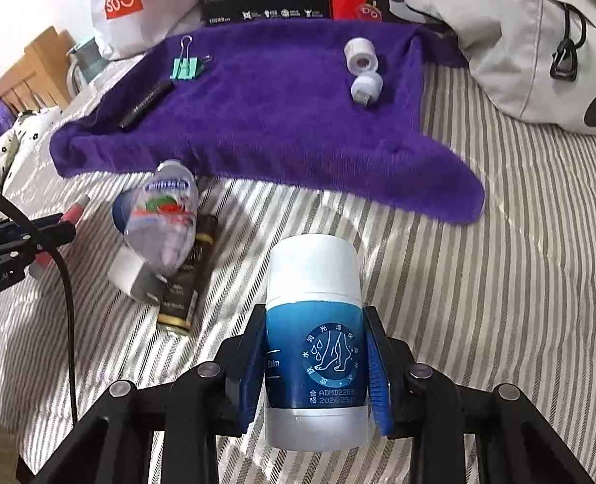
* **camera range to the blue-and-white balm stick at <314, 344>:** 8.8 cm
* **nearer the camera, the surface at <104, 352> or the surface at <370, 66>:** The surface at <104, 352>
* **the surface at <523, 215> camera range:** 16.1 cm
* **3D distance between the surface at <295, 367> and the blue-and-white balm stick at <314, 344>:** 0.9 cm
